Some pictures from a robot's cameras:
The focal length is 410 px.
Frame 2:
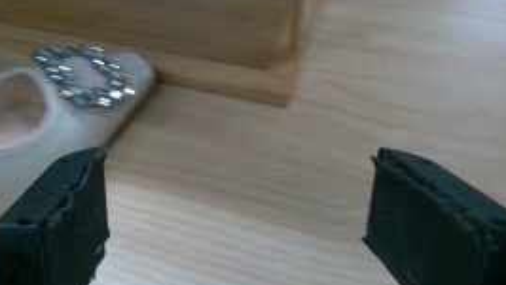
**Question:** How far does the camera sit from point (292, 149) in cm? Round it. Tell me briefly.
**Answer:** The distance from the camera to point (292, 149) is 24 cm.

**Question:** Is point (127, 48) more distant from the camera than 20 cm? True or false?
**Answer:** True

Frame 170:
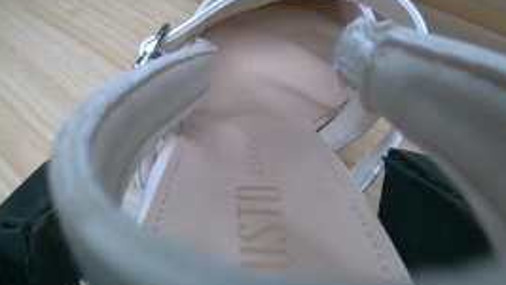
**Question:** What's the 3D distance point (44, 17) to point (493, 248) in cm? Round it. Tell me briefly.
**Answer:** distance from point (44, 17) to point (493, 248) is roughly 22 cm

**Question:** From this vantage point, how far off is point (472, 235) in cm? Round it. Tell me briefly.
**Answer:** Point (472, 235) sits 8 cm from the camera.

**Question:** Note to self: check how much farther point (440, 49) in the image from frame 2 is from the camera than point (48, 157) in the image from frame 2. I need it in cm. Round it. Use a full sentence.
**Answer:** How much farther point (440, 49) in the image from frame 2 is than point (48, 157) in the image from frame 2 from the camera: 11 cm.

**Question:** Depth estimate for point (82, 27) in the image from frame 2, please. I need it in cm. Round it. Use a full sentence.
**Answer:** The camera's distance to point (82, 27) in the image from frame 2 comes out to 31 cm.

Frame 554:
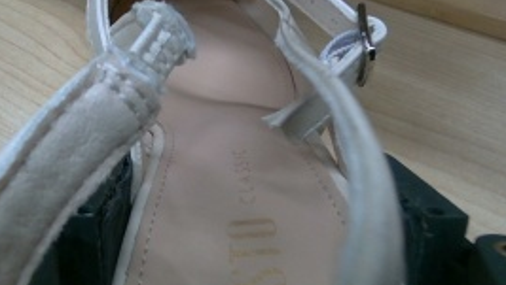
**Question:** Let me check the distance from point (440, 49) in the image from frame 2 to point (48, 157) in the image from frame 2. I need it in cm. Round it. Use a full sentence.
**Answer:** The vector from point (440, 49) in the image from frame 2 to point (48, 157) in the image from frame 2 has a length of 27 cm.

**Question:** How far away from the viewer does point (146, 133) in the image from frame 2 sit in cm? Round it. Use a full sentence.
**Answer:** The camera's distance to point (146, 133) in the image from frame 2 comes out to 25 cm.

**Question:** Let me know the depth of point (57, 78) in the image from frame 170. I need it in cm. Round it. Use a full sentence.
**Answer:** The distance between the lens and point (57, 78) in the image from frame 170 is 18 cm.

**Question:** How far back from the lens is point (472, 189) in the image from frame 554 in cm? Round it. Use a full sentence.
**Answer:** Relative to the camera, point (472, 189) in the image from frame 554 sits at a depth of 15 cm.

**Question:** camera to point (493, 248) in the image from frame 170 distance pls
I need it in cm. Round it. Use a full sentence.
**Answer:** The camera's distance to point (493, 248) in the image from frame 170 comes out to 7 cm.

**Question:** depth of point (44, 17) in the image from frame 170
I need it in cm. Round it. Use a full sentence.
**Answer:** The distance from the camera to point (44, 17) in the image from frame 170 is 21 cm.

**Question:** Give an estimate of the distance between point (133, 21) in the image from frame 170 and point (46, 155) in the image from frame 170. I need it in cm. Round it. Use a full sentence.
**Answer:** The distance of point (133, 21) in the image from frame 170 from point (46, 155) in the image from frame 170 is about 9 cm.

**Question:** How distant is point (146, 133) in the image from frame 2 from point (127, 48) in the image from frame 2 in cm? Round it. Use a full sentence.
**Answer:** Measured point to point, point (127, 48) in the image from frame 2 and point (146, 133) in the image from frame 2 are 8 cm apart.

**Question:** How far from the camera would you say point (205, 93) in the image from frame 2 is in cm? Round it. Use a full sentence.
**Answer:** From where the picture was taken, point (205, 93) in the image from frame 2 is about 27 cm away.

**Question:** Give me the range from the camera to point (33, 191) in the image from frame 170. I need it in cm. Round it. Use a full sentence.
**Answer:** The camera sees point (33, 191) in the image from frame 170 at a depth of 7 cm.

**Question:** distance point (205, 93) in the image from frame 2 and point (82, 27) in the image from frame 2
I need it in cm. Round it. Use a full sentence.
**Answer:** The actual distance between point (205, 93) in the image from frame 2 and point (82, 27) in the image from frame 2 is close to 13 cm.

